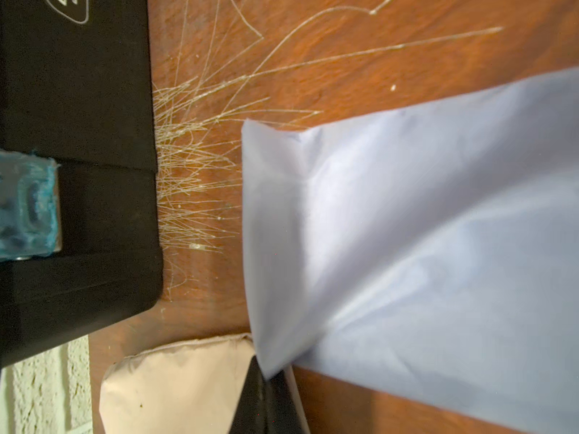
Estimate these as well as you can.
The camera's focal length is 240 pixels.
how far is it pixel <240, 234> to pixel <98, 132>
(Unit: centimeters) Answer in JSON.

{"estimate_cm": 10.5}

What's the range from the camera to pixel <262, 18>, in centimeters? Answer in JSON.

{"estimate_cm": 13.2}

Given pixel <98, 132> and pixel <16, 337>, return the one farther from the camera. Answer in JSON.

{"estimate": "pixel <98, 132>"}

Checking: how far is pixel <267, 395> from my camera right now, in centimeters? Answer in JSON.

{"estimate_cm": 7.0}

